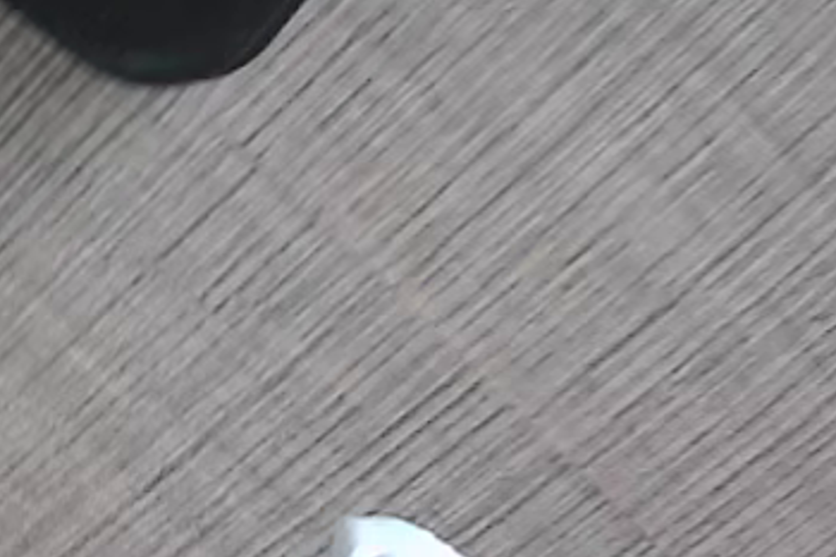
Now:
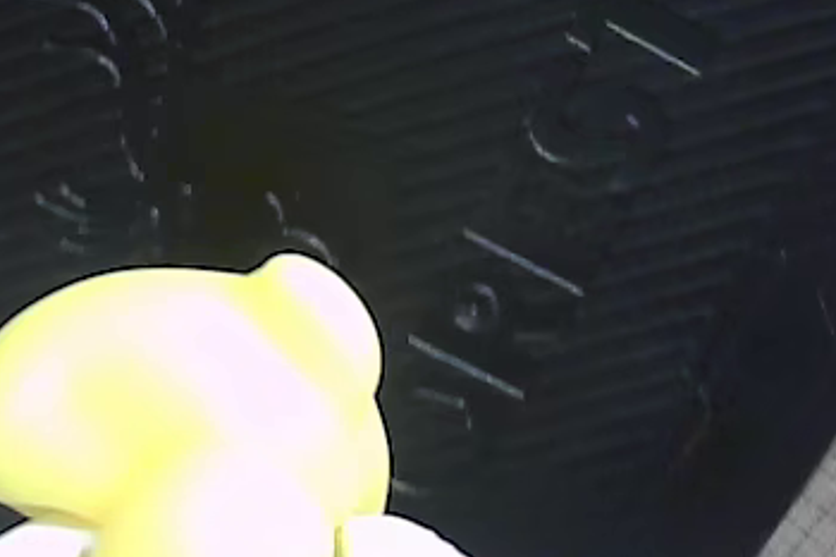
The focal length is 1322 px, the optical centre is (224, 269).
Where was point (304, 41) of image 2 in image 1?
out of view
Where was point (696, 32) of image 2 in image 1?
out of view
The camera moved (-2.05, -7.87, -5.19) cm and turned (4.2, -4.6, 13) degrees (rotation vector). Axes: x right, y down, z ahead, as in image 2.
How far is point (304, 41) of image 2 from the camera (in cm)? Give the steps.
Same point in image 1: out of view, so can't triangulate
Estimated depth ≈ 12.2 cm
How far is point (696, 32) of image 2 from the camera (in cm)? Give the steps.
Same point in image 1: out of view, so can't triangulate
Estimated depth ≈ 11.5 cm
